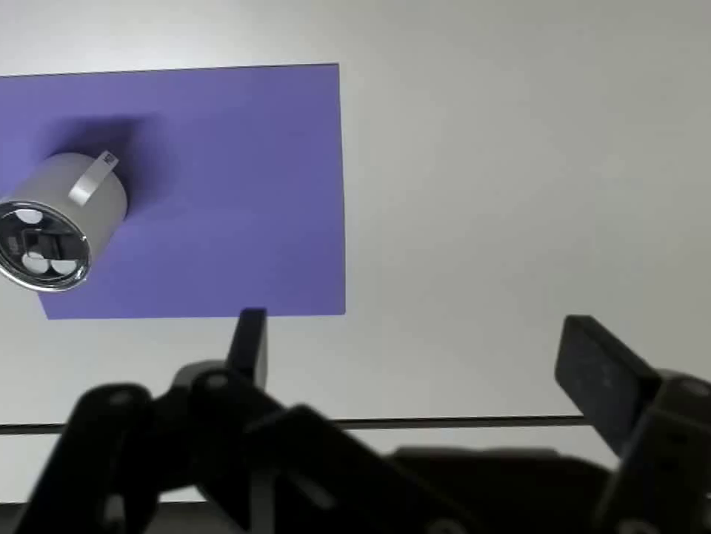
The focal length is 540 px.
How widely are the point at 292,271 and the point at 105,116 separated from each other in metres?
0.23

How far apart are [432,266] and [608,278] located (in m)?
0.18

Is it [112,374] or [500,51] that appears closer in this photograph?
[500,51]

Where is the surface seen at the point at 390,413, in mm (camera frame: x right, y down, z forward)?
(43, 183, 682)

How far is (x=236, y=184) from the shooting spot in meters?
0.49

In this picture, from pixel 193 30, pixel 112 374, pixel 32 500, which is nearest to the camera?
pixel 32 500

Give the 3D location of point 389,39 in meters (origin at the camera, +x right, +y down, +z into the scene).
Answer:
(0.026, -0.179, 0.433)

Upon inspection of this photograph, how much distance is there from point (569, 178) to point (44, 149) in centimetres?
47.4

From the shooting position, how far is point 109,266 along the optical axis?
21.29 inches

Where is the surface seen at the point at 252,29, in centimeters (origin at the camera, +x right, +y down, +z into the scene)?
(-8.1, -18.7, 42.3)

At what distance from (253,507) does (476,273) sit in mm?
489

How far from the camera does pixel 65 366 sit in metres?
0.62

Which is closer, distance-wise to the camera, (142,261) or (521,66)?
(521,66)

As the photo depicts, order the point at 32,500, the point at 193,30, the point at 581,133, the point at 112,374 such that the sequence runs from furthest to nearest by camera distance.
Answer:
1. the point at 112,374
2. the point at 581,133
3. the point at 193,30
4. the point at 32,500

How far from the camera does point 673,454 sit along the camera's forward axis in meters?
0.09

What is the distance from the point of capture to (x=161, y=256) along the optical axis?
53.6 cm

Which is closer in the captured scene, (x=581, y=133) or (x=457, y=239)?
(x=581, y=133)

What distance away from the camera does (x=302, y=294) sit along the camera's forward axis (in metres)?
0.57

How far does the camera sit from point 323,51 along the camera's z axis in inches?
17.14

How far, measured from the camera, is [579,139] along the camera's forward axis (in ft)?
1.60

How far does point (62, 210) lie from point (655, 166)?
0.50m

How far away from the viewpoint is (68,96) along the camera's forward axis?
0.44m

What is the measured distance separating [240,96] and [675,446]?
424 millimetres
